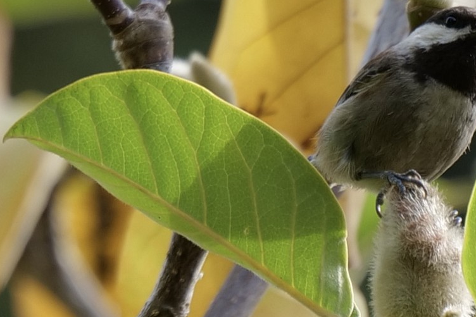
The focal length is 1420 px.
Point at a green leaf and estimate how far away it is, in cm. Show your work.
Location: (204, 177)
Edges: (57, 92), (346, 262)
Size in the image = sqrt((346 - 57)**2 + (262 - 92)**2) = 335 px
Real size ~ 7.8 cm
Distance = focal length * real size / size in the image = 1420 * 7.8 / 335 = 33.1 cm
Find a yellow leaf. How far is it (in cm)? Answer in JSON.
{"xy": [299, 7], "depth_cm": 50.0}
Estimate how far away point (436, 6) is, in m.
0.392
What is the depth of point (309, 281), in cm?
33.4
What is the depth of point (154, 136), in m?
0.331
